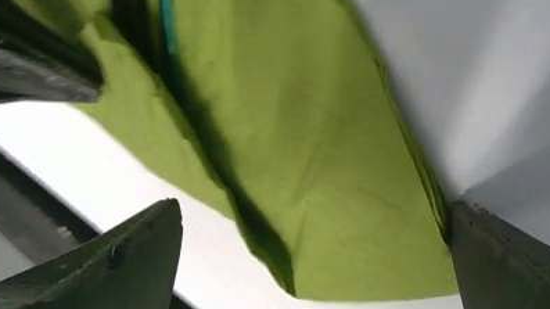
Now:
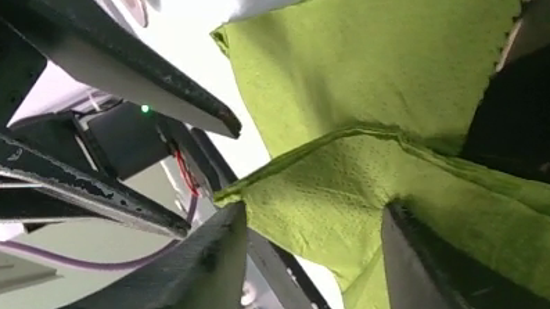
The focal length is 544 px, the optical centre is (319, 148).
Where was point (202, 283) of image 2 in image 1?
on the gripper
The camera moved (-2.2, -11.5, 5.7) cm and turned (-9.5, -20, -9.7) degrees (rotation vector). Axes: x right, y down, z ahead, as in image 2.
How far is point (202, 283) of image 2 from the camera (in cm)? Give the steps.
Same point in image 1: it moves with the camera, so can't triangulate
Estimated depth ≈ 9.1 cm
